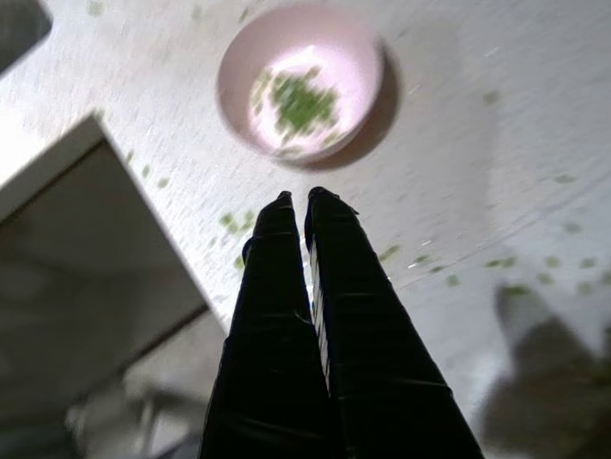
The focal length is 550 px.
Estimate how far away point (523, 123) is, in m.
0.367
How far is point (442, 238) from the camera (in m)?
0.371
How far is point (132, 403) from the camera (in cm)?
131.0
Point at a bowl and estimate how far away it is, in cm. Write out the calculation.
Pixel: (303, 53)
Endpoints: (262, 152), (334, 8)
Size in pixels = √((334 − 262)² + (152 − 8)²) = 161 px
Real size ≈ 11.2 cm
Distance from the camera = focal length × real size ÷ size in pixels = 550 × 11.2 ÷ 161 = 38.3 cm
